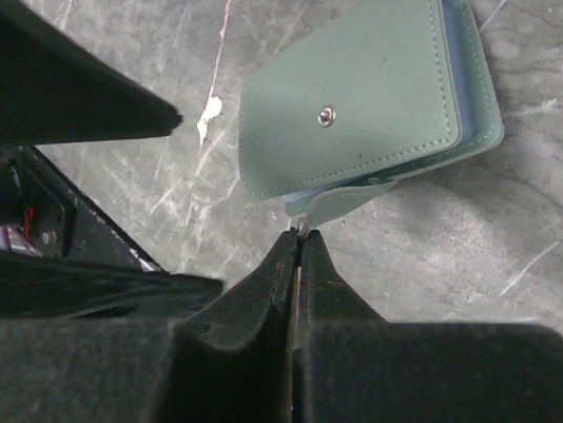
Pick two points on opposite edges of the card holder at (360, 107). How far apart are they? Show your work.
Actual size ≈ 10.8 cm
Opposite edges: (239, 155), (482, 46)
Size in pixels = √((482 - 239)² + (155 - 46)²) = 266 px
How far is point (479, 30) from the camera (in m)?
0.173
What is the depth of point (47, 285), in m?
0.107
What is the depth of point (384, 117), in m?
0.152
